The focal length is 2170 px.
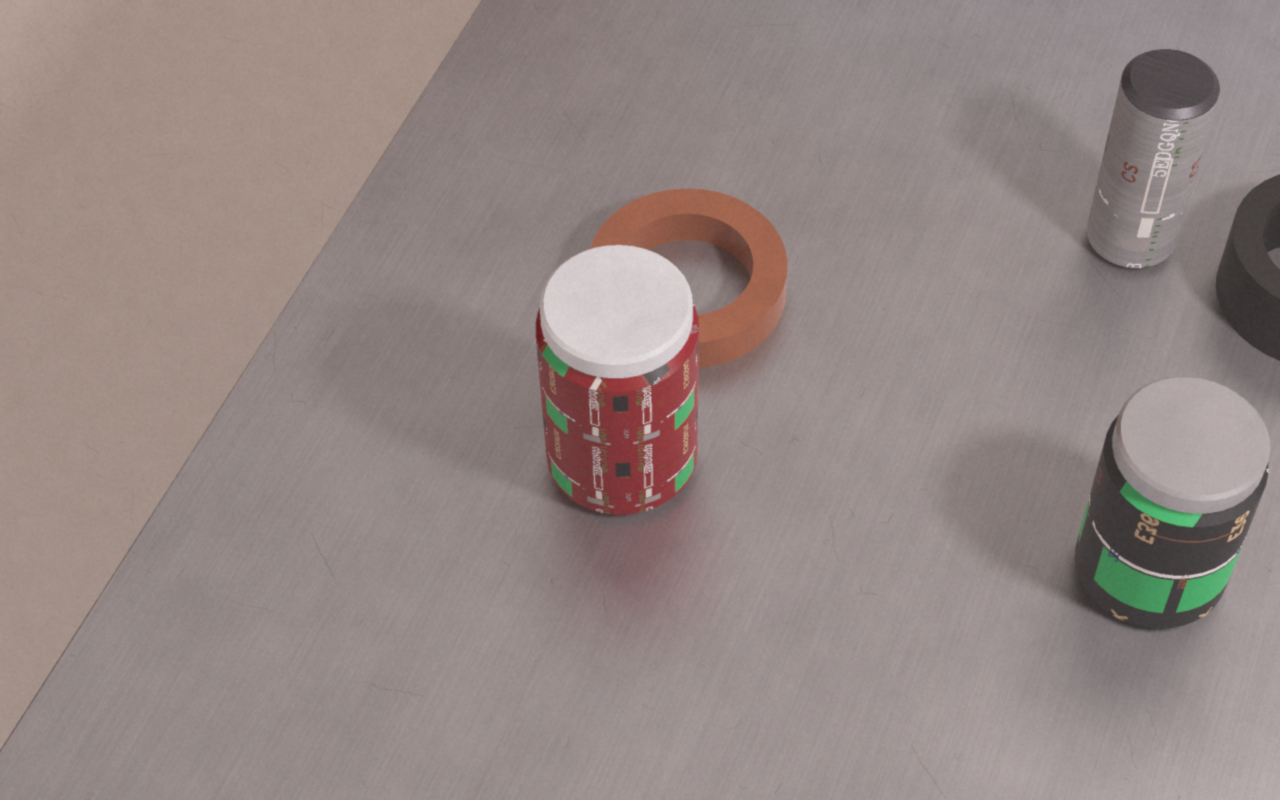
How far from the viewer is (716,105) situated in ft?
4.444

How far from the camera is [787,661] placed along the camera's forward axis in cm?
112.2

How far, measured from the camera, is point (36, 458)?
6.483ft

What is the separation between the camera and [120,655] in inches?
44.50

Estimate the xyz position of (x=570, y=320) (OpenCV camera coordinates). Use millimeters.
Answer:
(-35, -40, 1081)

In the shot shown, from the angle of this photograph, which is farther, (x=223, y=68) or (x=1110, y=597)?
(x=223, y=68)

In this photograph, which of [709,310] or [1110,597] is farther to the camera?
[709,310]

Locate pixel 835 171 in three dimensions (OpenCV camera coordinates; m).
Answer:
(0.119, -0.139, 1.321)

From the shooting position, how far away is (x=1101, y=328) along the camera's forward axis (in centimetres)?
124.7

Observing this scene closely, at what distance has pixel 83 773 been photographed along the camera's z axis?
1.091 metres

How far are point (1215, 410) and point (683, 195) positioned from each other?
359 mm

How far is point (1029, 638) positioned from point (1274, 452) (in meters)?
0.187

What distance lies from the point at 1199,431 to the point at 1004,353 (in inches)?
7.84

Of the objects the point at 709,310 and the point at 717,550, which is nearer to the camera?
the point at 717,550

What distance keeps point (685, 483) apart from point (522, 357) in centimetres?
13.1

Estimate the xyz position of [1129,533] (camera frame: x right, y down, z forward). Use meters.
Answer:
(0.241, 0.066, 1.070)

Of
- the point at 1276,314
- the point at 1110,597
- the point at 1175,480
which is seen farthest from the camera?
the point at 1276,314

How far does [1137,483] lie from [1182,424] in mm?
39

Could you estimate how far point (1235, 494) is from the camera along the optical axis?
3.392 feet

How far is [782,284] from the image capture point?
1239 mm

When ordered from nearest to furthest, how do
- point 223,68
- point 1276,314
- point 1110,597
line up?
point 1110,597
point 1276,314
point 223,68

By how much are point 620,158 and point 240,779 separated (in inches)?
17.98

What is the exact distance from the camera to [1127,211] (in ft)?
4.040
